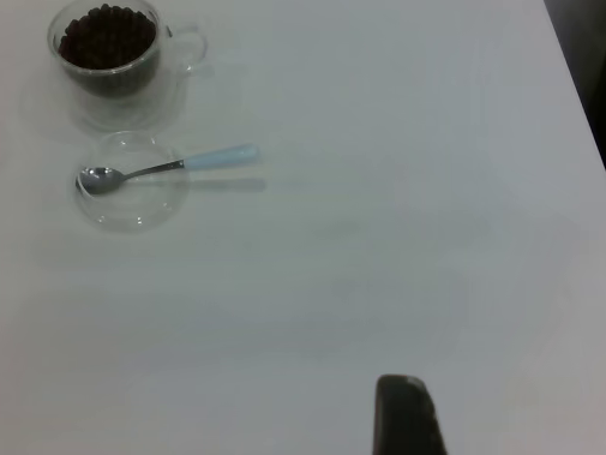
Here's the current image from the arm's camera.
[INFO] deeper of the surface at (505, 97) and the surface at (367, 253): the surface at (505, 97)
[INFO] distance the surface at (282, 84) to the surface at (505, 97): 185 millimeters
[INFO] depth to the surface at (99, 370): 485 millimeters
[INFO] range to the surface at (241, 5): 674 millimeters
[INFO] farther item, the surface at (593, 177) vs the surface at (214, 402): the surface at (593, 177)
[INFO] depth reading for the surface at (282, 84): 623 millimeters
